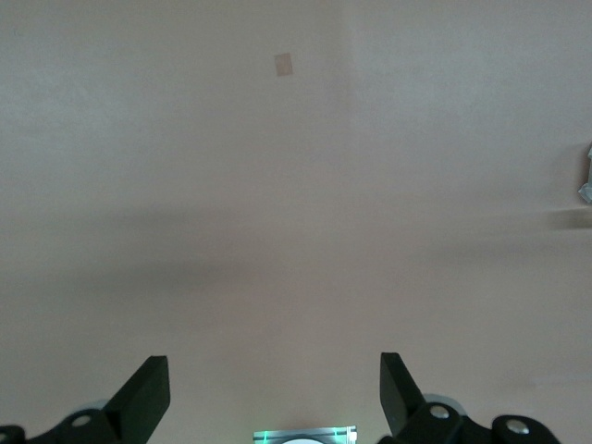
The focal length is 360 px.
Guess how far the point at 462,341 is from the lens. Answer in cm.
About 63.5cm.
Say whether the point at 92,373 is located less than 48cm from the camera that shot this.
Nope.
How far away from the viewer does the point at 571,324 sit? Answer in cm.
About 63.4cm.
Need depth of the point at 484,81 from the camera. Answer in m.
About 0.533m.
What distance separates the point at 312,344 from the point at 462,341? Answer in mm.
About 268mm.
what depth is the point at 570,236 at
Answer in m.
About 0.595m.
